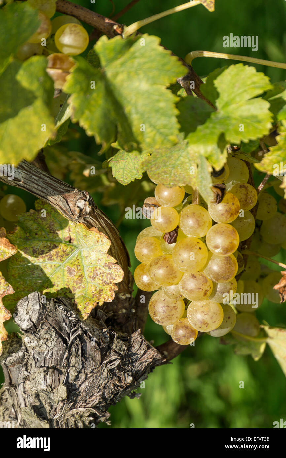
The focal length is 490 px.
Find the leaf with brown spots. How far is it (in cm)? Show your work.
Location: (62, 260)
Endpoints: (9, 234), (116, 288)
Size in the image = √((116 - 9)² + (288 - 234)²) = 120 px
True size ≈ 5.7 cm
Depth = focal length × true size / size in the image = 490 × 5.7 / 120 = 23.3 cm
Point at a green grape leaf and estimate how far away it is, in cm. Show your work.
Location: (126, 93)
Endpoints: (113, 38), (142, 149)
Size in the image = √((142 - 113)² + (149 - 38)²) = 115 px
True size ≈ 4.3 cm
Depth = focal length × true size / size in the image = 490 × 4.3 / 115 = 18.3 cm
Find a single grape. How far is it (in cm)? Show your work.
Location: (204, 315)
Endpoints: (187, 313), (223, 317)
Size in the image = √((223 - 187)² + (317 - 313)²) = 36 px
True size ≈ 1.6 cm
Depth = focal length × true size / size in the image = 490 × 1.6 / 36 = 21.8 cm
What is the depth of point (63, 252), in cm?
23.4
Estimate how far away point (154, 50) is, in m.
0.183
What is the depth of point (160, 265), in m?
0.215
